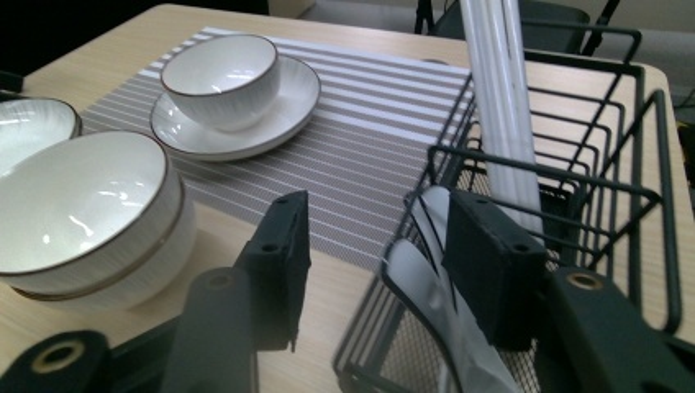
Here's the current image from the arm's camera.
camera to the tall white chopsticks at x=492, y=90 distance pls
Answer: The tall white chopsticks at x=492, y=90 sits about 19.4cm away.
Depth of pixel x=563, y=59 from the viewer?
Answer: 20.1cm from the camera.
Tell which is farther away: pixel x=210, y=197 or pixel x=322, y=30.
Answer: Pixel x=322, y=30, by depth.
